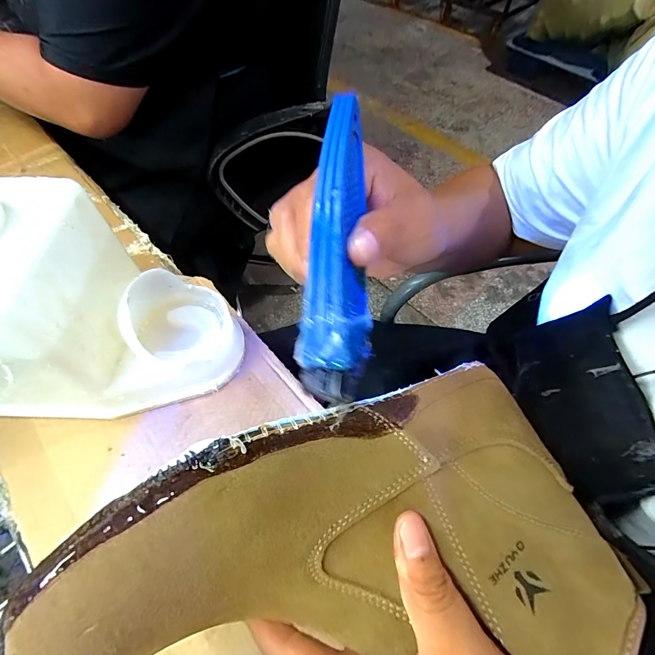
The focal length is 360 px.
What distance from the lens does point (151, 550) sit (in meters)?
0.121

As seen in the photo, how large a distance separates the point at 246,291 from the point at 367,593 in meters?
1.189

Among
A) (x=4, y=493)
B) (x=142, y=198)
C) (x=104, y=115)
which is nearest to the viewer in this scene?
(x=4, y=493)

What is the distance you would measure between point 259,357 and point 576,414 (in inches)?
10.50

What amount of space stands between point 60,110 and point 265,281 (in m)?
0.880

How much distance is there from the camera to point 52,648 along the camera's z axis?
4.56 inches

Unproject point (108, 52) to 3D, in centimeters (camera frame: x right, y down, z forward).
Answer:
(-26.8, -33.6, 43.8)

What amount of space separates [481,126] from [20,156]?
212.6cm

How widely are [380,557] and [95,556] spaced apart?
0.351 feet

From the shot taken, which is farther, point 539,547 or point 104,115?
point 104,115

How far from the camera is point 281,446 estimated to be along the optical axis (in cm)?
14.8

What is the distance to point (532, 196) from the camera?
311 millimetres

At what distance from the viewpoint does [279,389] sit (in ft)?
1.122

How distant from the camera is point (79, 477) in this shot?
0.988ft

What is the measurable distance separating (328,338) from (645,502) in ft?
0.653

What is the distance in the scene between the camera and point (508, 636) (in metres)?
0.145

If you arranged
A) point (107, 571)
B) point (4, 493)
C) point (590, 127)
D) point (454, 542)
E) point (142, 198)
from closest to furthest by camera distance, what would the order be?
point (107, 571) < point (454, 542) < point (590, 127) < point (4, 493) < point (142, 198)

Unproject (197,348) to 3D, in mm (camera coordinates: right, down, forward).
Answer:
(-119, 19, 328)

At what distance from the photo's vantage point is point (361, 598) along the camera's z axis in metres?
0.147

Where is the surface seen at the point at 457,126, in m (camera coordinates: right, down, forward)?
(0.716, -1.105, 1.968)

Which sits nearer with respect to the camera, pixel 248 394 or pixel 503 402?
pixel 503 402

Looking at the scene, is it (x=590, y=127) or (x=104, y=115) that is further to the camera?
(x=104, y=115)

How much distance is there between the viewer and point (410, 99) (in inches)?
88.34
